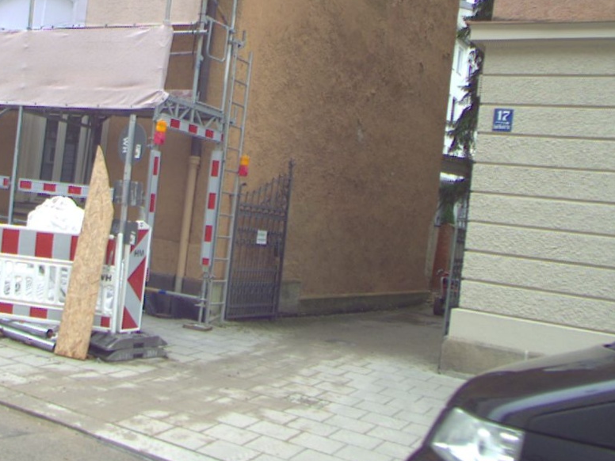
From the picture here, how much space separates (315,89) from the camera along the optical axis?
13.0 m

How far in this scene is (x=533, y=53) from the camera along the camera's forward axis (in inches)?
361

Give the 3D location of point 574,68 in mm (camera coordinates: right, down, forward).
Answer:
(2783, -1675, 9021)

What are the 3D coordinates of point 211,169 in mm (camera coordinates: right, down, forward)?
(-1217, -729, 9730)

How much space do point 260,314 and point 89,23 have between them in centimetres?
468

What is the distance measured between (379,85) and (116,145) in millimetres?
6149

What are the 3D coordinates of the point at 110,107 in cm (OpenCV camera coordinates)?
(-228, -138, 881)

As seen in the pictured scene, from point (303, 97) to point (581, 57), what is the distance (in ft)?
15.3

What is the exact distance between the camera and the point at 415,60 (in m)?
17.5

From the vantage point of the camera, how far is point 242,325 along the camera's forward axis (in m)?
10.8

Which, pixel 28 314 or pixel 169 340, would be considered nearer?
pixel 28 314

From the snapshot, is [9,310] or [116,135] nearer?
[9,310]

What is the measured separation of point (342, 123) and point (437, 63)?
5667mm

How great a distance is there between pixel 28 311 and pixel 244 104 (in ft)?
14.1

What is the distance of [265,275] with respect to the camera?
39.5 feet

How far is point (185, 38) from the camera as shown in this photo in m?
10.9

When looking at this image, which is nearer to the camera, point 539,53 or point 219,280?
point 539,53

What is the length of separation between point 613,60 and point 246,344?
4908 mm

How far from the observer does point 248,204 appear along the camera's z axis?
1087cm

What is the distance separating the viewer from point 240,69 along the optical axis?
10.7 metres

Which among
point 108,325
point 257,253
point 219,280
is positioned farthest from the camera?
point 257,253

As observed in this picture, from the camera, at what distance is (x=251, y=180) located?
11368mm

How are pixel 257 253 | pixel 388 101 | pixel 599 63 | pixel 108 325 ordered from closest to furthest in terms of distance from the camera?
1. pixel 108 325
2. pixel 599 63
3. pixel 257 253
4. pixel 388 101
